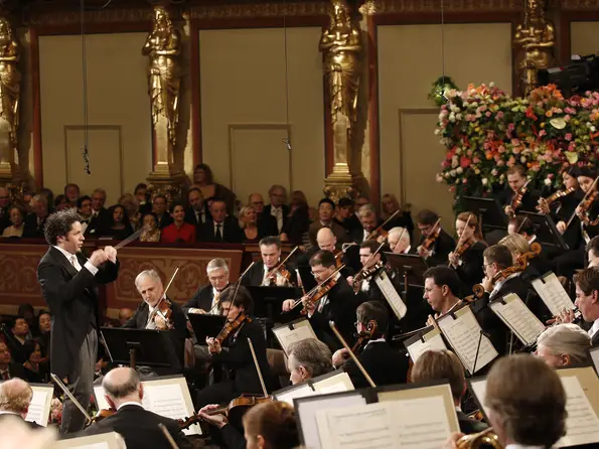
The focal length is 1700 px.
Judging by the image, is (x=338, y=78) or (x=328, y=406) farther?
(x=338, y=78)

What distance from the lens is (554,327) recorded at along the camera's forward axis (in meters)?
7.23

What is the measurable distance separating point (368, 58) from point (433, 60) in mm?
779

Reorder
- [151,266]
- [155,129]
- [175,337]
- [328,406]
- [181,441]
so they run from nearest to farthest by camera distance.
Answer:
[328,406]
[181,441]
[175,337]
[151,266]
[155,129]

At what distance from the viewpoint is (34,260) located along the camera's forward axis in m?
18.6

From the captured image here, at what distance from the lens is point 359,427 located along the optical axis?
5430 millimetres

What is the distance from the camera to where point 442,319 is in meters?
9.07

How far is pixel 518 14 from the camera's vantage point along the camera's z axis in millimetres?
19169

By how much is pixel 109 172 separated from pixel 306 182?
9.33 ft

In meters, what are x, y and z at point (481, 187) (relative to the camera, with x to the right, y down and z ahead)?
(1.77, -0.36, 16.45)

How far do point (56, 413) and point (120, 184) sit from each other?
11.6 m

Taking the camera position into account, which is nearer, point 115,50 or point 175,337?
point 175,337

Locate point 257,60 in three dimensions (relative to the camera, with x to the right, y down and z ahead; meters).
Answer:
(-0.52, -2.02, 20.96)

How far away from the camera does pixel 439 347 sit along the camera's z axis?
29.2ft

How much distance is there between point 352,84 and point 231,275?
3764mm

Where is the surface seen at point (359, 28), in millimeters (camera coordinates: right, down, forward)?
(710, -2302, 19946)

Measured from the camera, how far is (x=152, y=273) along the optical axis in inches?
470

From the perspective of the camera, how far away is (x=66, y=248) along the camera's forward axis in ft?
35.4

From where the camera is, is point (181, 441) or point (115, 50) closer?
point (181, 441)

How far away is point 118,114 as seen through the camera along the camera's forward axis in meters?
21.9

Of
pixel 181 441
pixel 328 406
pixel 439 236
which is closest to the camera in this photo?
pixel 328 406

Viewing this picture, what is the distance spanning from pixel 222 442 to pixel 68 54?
528 inches

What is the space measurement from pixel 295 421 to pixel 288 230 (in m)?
12.8
